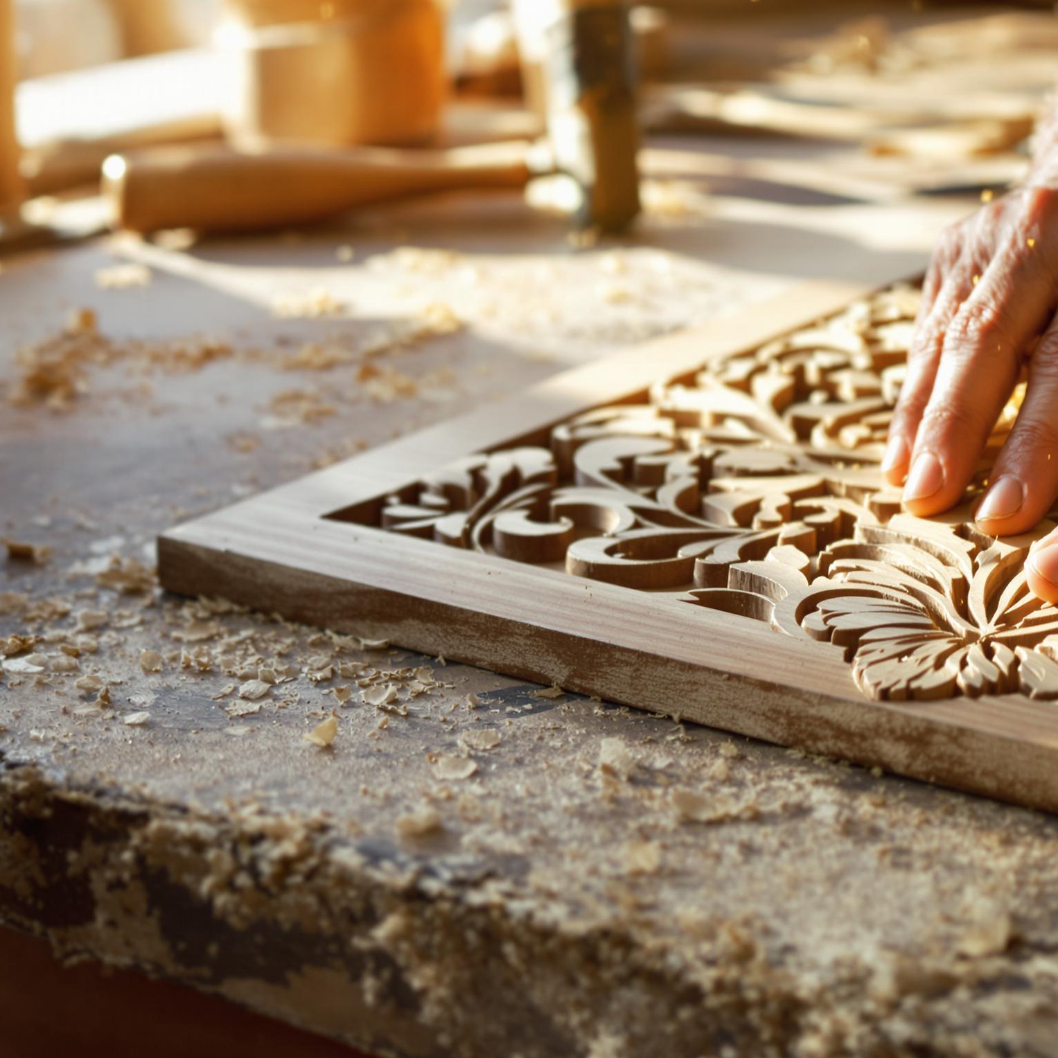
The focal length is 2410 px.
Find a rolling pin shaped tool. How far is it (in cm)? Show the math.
Pixel: (294, 183)
Endpoints: (107, 193), (550, 163)
Span in pixels = sqrt((550 - 107)^2 + (193 - 163)^2) = 444 px
Physical span: about 22.9 cm
Depth = focal length * physical span / span in pixels = 2410 * 22.9 / 444 = 124.3 cm
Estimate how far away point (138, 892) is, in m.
0.751
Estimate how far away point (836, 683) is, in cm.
77.0
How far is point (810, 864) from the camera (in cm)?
73.2
